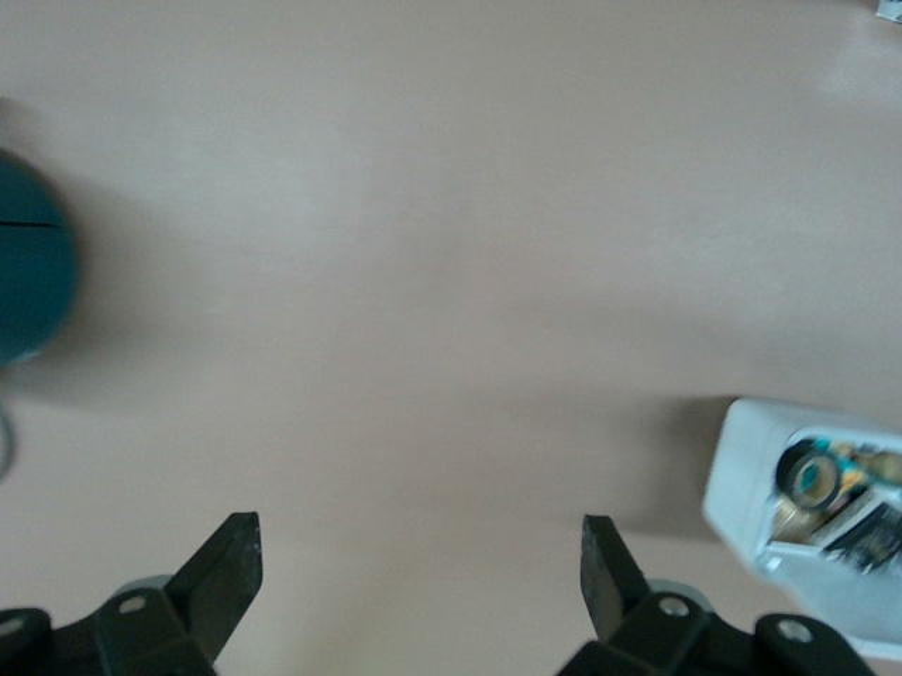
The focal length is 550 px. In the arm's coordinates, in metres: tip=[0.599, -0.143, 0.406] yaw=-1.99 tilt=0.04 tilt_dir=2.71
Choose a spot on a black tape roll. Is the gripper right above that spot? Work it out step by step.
Black tape roll: pixel (809, 475)
Going straight down, the gripper lands at: (446, 352)
Gap right in the picture ≈ 0.315 m
Gap up in the picture ≈ -0.094 m
Picture right, in the arm's axes = (cos(yaw), sin(yaw)) = (cos(-1.99), sin(-1.99)) = (-0.407, -0.913)
Picture up, in the arm's axes = (-sin(yaw), cos(yaw)) = (0.913, -0.407)
Move = gap right * picture right + gap up * picture up = 0.315 * (-0.407, -0.913) + (-0.094) * (0.913, -0.407) = (-0.214, -0.249) m
Goal = tip + move = (0.599, -0.143) + (-0.214, -0.249) = (0.385, -0.392) m
Length of the move = sqrt((-0.214)^2 + (-0.249)^2) = 0.328 m
Lined up (within 0.02 m)? 0.328 >= 0.02, so no
